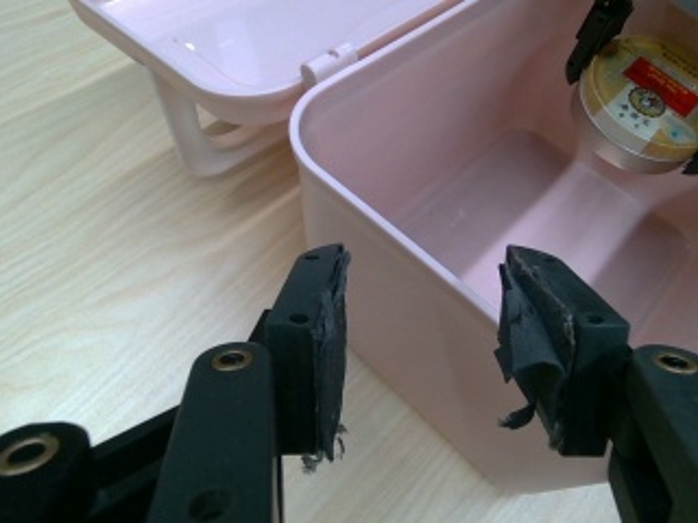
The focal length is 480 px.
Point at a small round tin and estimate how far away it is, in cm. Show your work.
Location: (651, 105)
Edges: (597, 154), (694, 57)
Size in the image = √((694 − 597)² + (154 − 57)²) = 137 px
Actual size ≈ 6.9 cm
Depth = focal length × actual size ÷ size in the image = 480 × 6.9 ÷ 137 = 24.2 cm
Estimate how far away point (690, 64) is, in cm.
23.1
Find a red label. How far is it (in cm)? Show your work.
Location: (642, 73)
Edges: (631, 65), (692, 107)
Size in the image = √((692 − 631)² + (107 − 65)²) = 74 px
Actual size ≈ 3.5 cm
Depth = focal length × actual size ÷ size in the image = 480 × 3.5 ÷ 74 = 22.7 cm
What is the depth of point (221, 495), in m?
0.05
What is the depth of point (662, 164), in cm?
22.3
